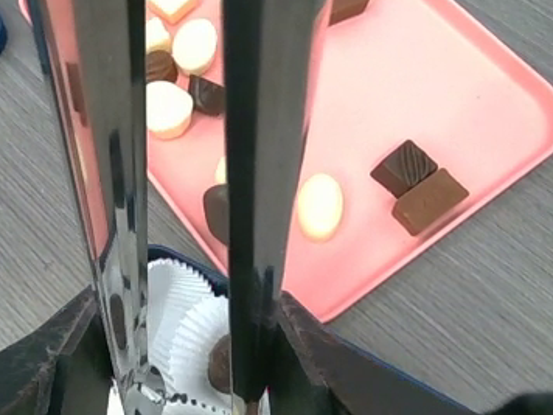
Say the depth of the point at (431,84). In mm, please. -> 384 mm
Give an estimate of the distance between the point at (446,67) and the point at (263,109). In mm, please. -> 344 mm
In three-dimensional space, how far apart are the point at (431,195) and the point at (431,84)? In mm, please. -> 82 mm
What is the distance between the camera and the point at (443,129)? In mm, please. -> 372 mm
